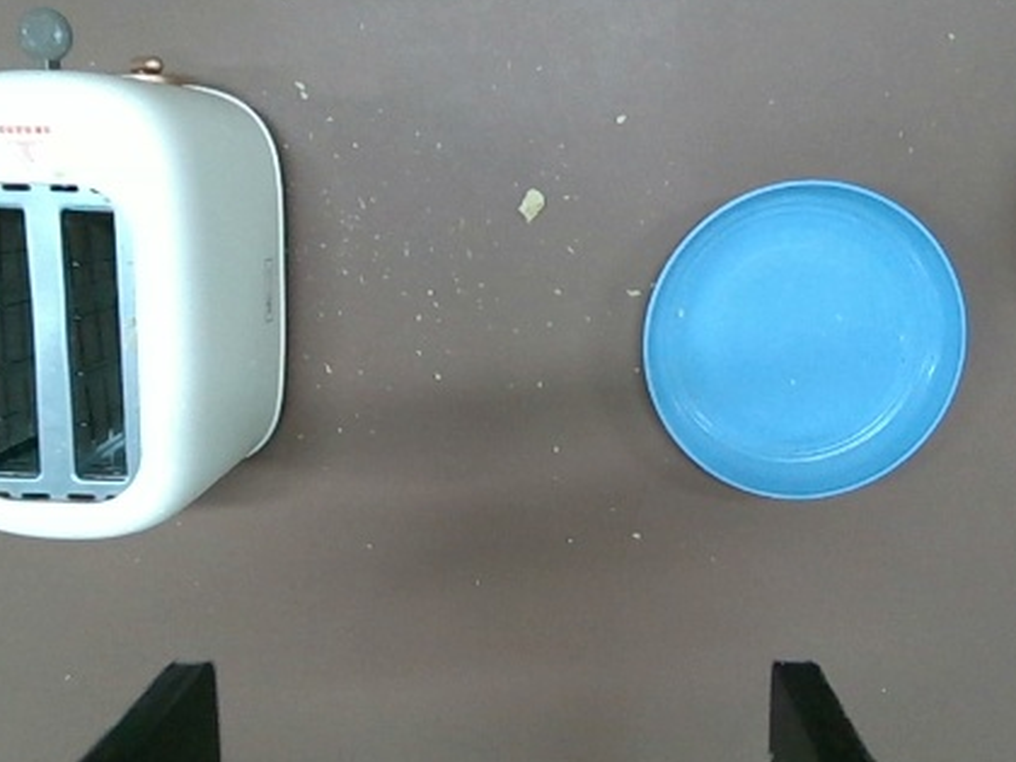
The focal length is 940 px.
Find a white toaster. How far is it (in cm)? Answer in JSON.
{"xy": [95, 310], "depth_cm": 46.2}
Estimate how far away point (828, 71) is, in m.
0.57
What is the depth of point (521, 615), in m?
0.63
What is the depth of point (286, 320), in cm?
59.5
